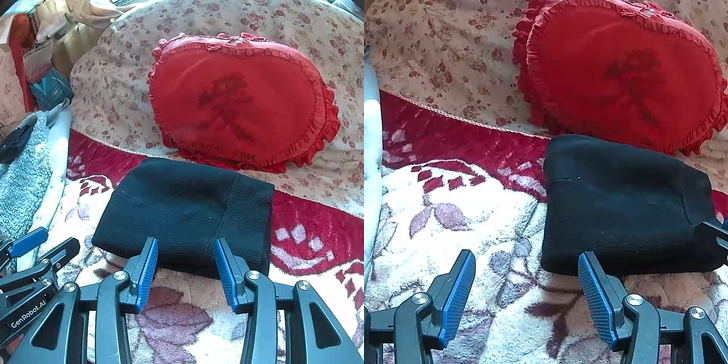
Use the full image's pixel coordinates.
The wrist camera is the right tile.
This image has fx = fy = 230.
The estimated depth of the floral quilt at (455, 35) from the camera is 42 centimetres.
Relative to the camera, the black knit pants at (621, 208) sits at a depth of 19 centimetres.
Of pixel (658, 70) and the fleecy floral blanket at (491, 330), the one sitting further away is pixel (658, 70).
